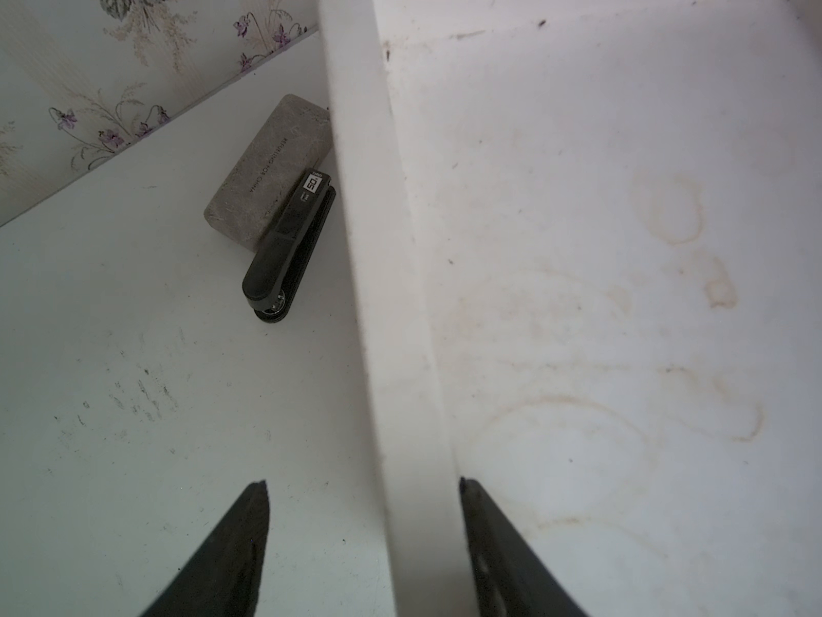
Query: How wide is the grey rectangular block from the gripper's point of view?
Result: 6 cm.
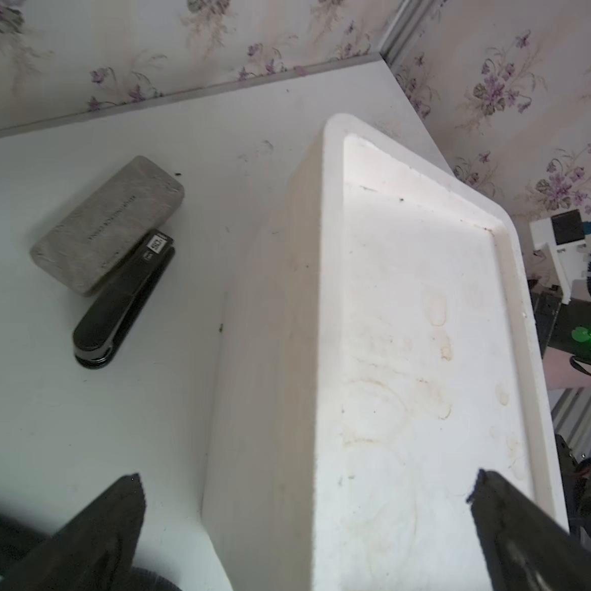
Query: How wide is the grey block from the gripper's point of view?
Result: 7 cm.
